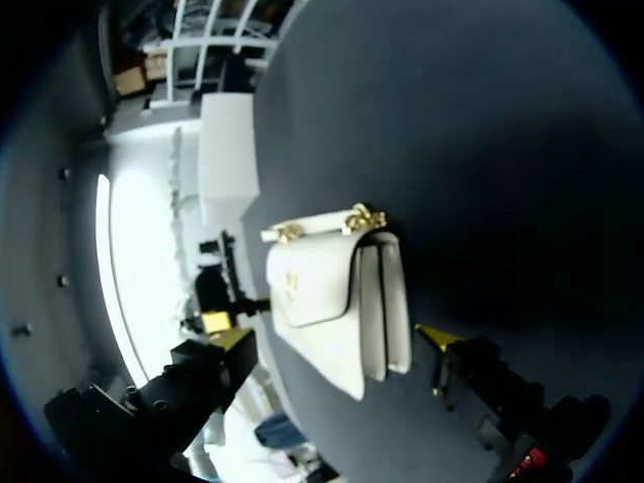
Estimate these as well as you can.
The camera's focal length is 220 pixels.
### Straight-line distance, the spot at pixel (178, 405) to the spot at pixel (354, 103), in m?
About 0.25m

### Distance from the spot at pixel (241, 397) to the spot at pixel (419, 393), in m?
About 3.47m

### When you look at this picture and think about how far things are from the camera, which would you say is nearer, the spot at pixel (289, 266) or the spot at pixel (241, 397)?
The spot at pixel (289, 266)

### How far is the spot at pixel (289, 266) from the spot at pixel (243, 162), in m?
About 0.37m

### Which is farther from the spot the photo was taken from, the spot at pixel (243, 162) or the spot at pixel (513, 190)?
The spot at pixel (243, 162)

